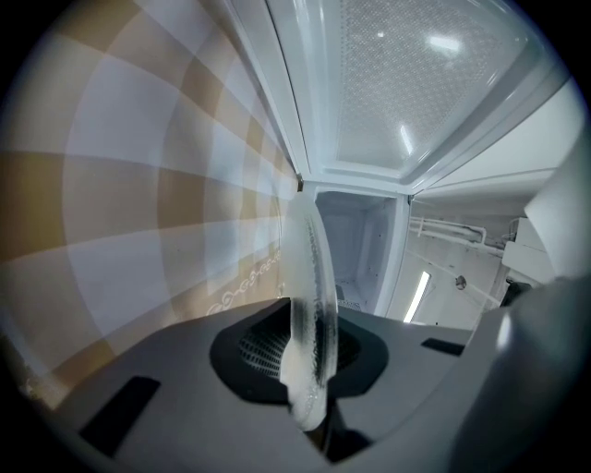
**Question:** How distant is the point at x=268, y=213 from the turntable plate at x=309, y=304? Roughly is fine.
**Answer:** About 13 cm

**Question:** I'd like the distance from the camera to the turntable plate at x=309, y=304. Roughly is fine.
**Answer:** About 9 cm

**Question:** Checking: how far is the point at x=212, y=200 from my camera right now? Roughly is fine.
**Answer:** About 9 cm

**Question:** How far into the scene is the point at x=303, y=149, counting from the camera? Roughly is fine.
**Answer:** About 17 cm

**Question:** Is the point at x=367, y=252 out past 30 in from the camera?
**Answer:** No

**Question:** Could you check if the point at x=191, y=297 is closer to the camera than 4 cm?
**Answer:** No

